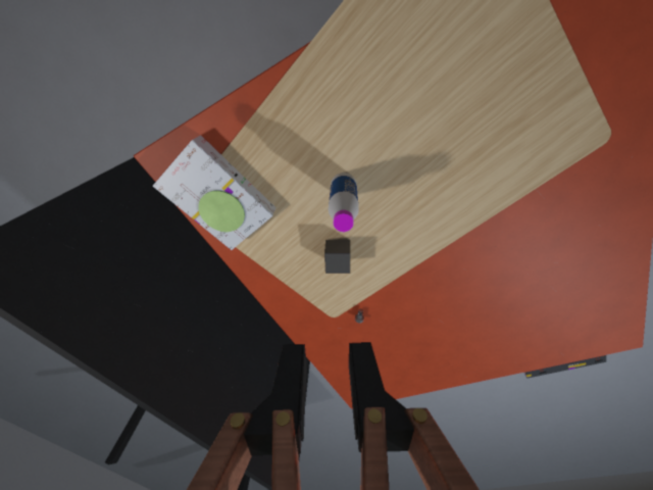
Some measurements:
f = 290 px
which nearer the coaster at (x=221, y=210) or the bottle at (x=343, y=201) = the bottle
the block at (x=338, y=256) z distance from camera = 572 millimetres
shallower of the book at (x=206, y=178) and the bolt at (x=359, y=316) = the book
